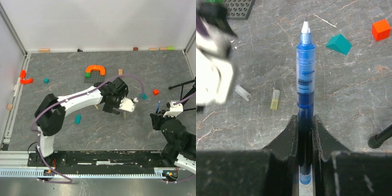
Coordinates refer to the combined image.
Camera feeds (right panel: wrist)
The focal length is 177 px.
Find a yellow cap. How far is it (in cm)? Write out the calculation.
Position in the image: (276, 99)
Endpoints: (273, 109), (277, 89)
Span in pixels = sqrt((277 - 273)**2 + (109 - 89)**2) = 20 px
True span ~ 4.0 cm
Distance = focal length * true span / span in pixels = 177 * 4.0 / 20 = 35.4 cm
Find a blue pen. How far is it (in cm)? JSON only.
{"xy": [305, 69], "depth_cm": 8.6}
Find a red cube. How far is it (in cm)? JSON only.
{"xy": [381, 30], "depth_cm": 32.3}
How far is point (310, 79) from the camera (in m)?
0.090
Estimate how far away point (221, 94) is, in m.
0.164
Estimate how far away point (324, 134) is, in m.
0.099
